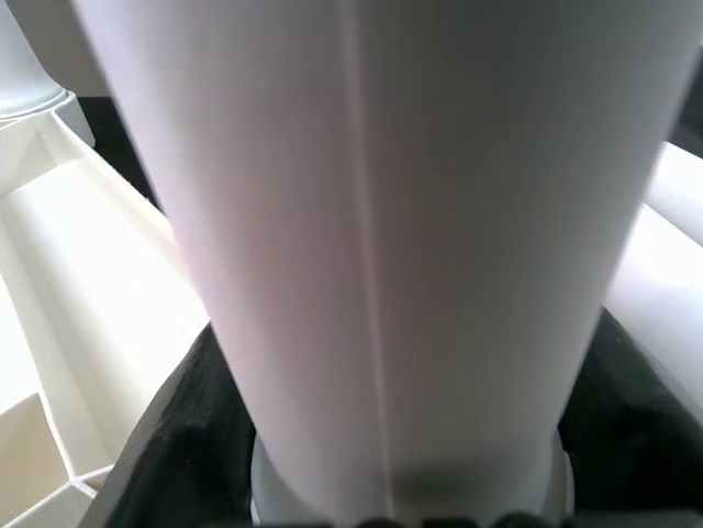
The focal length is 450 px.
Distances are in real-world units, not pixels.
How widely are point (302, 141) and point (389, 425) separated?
0.142 ft

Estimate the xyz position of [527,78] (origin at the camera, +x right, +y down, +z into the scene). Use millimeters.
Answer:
(17, -17, 43)

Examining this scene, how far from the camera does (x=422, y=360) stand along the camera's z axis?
0.200ft

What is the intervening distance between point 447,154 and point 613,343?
0.045m

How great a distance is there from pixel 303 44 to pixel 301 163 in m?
0.012

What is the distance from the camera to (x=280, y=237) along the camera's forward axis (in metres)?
0.054

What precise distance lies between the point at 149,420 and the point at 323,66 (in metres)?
0.053

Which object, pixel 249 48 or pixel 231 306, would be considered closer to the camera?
pixel 249 48

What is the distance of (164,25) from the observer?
4.3 centimetres

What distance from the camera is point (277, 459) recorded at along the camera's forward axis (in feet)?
0.213

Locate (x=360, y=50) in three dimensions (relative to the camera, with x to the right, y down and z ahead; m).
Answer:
(0.001, -0.019, 0.041)

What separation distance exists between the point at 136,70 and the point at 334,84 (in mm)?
22

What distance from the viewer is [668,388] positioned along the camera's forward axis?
63 millimetres

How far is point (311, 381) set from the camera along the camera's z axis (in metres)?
0.064

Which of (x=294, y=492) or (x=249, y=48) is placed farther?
(x=294, y=492)

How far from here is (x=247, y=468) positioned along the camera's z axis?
6.5 centimetres

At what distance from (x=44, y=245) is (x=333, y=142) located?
1.015 feet

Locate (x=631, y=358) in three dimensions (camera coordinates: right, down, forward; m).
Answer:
(0.042, 0.015, 0.067)

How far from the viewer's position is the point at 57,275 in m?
0.266

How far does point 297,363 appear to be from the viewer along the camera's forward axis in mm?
63
